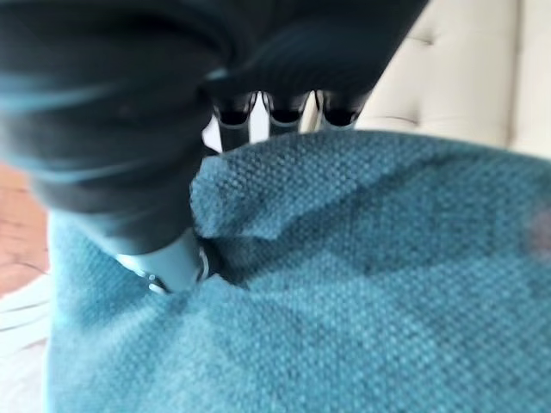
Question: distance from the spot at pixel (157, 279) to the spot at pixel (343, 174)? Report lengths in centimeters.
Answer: 6.4 cm

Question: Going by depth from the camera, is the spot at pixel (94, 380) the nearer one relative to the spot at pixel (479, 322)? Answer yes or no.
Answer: no

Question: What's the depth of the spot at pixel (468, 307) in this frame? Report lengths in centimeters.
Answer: 7.0 cm

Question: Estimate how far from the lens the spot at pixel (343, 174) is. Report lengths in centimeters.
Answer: 8.3 cm

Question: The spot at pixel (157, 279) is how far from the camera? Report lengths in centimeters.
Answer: 8.0 cm

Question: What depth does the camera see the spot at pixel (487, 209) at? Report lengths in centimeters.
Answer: 7.4 cm

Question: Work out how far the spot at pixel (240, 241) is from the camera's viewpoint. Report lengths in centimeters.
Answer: 8.9 cm

